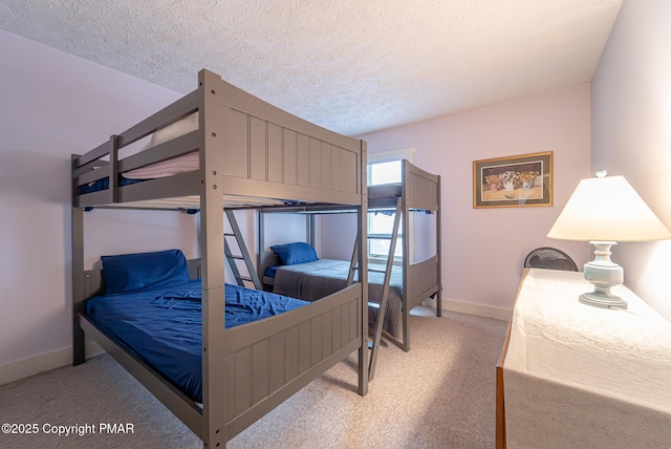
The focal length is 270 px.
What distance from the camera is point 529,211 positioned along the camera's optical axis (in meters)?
2.97

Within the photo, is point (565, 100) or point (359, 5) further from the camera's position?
point (565, 100)

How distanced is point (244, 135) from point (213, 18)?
1.32 meters

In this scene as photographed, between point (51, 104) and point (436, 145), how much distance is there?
12.7 ft

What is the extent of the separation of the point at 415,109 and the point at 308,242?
2.54 metres

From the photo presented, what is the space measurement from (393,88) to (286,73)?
1084mm

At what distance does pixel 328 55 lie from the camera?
7.23 ft

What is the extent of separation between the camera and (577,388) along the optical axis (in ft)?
2.08

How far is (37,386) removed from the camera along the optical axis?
190 centimetres

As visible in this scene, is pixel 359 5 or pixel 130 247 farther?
pixel 130 247

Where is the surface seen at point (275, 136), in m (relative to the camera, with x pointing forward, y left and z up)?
(1.22, 0.28, 0.40)

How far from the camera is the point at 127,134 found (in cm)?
150

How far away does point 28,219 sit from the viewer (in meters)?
2.04

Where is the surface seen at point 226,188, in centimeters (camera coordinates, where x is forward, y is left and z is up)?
(102, 41, 14)

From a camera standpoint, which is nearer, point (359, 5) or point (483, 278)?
point (359, 5)

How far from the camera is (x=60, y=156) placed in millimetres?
2188

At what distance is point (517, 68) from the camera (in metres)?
2.41

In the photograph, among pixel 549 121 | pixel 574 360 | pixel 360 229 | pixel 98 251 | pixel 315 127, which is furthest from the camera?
pixel 549 121

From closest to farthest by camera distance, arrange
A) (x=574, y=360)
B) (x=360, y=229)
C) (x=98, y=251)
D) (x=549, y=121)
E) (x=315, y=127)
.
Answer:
1. (x=574, y=360)
2. (x=315, y=127)
3. (x=360, y=229)
4. (x=98, y=251)
5. (x=549, y=121)

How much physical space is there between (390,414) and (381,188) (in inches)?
69.3

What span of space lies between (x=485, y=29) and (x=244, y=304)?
263 cm

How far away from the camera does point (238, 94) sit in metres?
1.06

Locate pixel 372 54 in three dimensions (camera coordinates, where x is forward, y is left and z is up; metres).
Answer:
(2.18, -0.30, 1.39)
